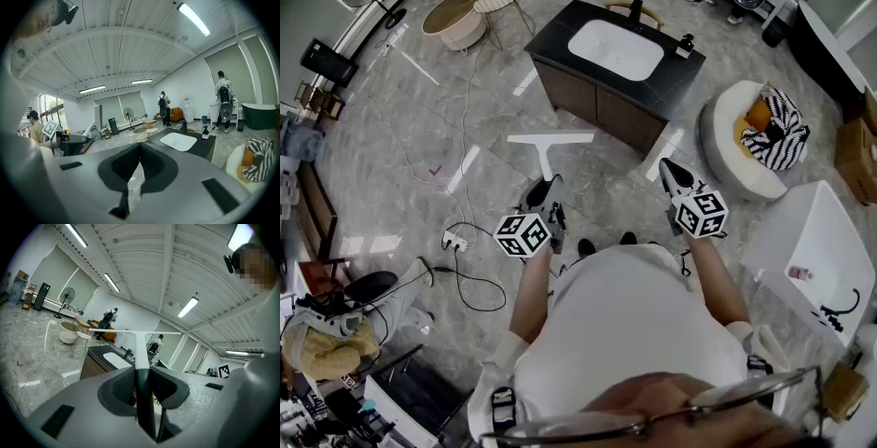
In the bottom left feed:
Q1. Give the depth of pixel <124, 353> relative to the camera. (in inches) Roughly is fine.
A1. 122

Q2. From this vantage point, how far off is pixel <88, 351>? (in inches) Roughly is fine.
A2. 27

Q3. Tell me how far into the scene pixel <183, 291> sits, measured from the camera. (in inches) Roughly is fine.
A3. 58

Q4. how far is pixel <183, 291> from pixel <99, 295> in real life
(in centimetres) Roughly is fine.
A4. 472

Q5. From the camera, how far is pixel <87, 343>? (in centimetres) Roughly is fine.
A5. 195

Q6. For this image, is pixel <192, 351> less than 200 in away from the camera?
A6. yes

